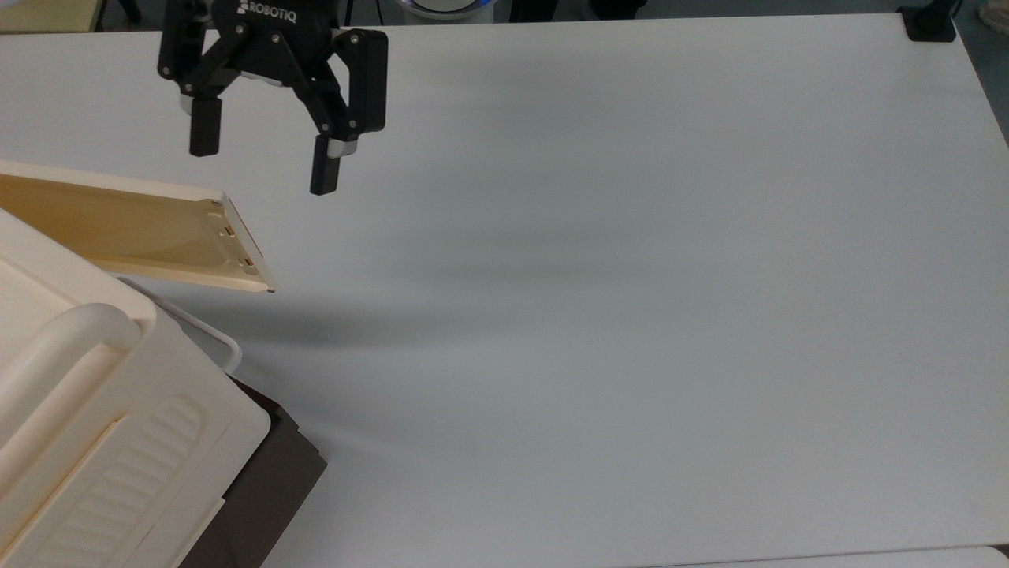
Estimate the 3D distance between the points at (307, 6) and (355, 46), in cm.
3.7
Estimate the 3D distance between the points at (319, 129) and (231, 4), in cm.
9.1
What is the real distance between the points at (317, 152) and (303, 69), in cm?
4.9
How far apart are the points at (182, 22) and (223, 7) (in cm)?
3.3
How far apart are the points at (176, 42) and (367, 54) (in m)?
0.133
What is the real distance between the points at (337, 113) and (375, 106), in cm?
2.7
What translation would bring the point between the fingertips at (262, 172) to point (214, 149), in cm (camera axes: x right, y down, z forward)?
-3.7, -1.8, 1.4
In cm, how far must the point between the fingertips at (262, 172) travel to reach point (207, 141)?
4.4
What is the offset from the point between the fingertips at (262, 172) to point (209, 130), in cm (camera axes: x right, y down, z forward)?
-3.6, -2.8, 0.3
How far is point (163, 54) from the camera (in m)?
0.445
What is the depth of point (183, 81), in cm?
45.3
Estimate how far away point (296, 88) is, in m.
0.417
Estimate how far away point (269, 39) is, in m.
0.411
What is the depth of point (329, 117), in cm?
42.1
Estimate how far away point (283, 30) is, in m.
0.411
